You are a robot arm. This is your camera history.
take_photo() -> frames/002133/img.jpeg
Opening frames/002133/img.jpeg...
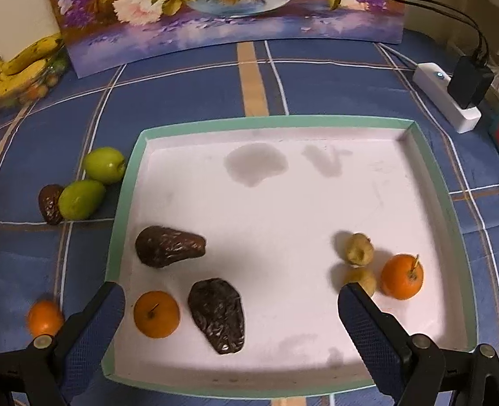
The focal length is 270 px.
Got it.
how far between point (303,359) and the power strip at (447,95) 355 mm
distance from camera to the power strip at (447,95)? 269 mm
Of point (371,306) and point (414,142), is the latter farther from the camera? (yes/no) yes
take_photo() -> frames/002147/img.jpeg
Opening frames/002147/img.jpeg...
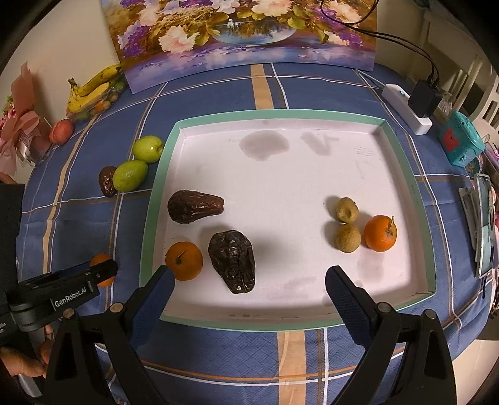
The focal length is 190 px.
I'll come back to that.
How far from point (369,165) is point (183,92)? 332 mm
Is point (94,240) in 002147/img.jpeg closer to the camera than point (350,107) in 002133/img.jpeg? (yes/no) yes
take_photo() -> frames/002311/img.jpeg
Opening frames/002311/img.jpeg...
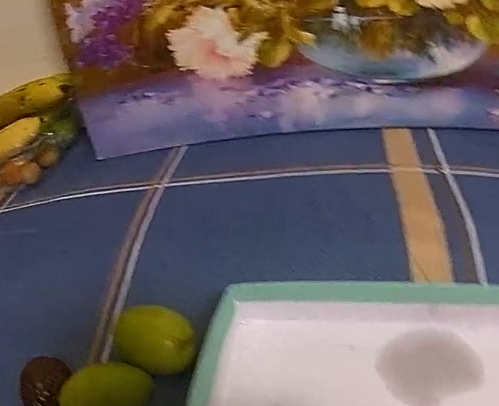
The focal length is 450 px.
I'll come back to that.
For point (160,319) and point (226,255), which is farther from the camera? point (226,255)
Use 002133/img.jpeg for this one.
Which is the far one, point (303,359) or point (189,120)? point (189,120)
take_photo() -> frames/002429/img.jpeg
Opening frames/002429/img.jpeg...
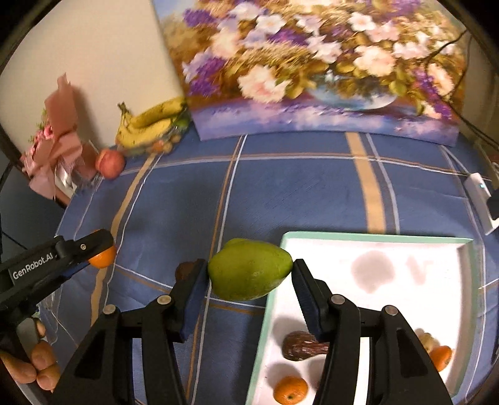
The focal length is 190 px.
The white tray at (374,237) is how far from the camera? 176 mm
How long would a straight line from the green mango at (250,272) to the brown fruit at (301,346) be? 112 mm
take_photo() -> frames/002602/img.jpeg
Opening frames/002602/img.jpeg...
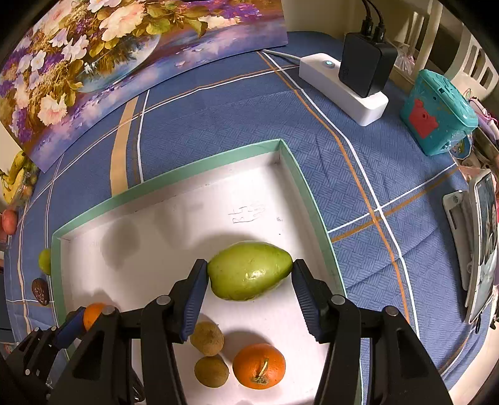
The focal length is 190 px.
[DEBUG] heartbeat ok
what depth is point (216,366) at 94 mm
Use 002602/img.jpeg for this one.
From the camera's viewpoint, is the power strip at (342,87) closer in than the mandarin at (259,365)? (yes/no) no
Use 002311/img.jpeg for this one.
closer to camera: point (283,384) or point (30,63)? point (283,384)
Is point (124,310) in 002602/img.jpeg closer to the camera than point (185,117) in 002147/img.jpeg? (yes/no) yes
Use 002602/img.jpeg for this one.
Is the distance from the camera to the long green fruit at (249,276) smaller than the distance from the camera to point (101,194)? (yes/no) yes
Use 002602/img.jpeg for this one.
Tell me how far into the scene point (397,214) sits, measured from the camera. 132 mm
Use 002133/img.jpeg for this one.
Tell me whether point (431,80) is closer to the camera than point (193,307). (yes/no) no
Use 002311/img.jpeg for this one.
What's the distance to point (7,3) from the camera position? 444 mm
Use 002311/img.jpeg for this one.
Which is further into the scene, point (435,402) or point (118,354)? point (118,354)
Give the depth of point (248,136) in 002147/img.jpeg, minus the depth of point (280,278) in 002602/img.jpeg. 127 mm
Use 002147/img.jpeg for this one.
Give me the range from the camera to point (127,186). 203 mm
